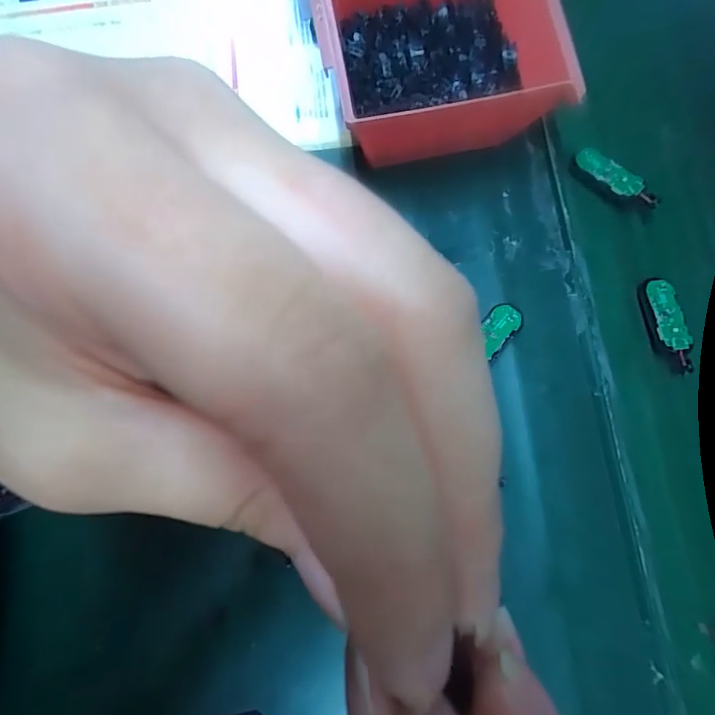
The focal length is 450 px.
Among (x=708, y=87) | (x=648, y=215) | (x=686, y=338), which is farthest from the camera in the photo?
(x=708, y=87)

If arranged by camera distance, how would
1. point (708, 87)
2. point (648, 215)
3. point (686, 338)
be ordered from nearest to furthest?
point (686, 338) → point (648, 215) → point (708, 87)

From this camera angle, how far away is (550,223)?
0.275 meters

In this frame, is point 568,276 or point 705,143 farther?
point 705,143

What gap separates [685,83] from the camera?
0.756m

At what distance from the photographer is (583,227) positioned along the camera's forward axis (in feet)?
0.947

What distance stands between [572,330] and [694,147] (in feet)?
2.674

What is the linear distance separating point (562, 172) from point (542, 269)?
75mm

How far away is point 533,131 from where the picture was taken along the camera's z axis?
0.285m

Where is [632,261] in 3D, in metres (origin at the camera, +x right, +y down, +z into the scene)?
(0.173, -0.060, 0.284)

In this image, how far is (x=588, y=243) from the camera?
0.287 meters

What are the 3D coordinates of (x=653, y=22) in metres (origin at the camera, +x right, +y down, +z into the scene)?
(0.474, -0.536, 0.721)

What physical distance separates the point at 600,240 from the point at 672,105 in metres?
0.738

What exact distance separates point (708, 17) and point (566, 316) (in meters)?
0.785

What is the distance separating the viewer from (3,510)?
12.2cm

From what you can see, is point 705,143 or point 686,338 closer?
point 686,338

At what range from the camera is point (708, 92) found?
0.764 m

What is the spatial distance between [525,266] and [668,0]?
0.766 metres

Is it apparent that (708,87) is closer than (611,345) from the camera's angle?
No

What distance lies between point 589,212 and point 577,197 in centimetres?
1.2

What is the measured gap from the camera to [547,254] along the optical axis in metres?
0.272

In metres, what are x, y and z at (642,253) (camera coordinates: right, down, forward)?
(0.179, -0.066, 0.284)

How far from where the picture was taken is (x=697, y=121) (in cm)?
79.1
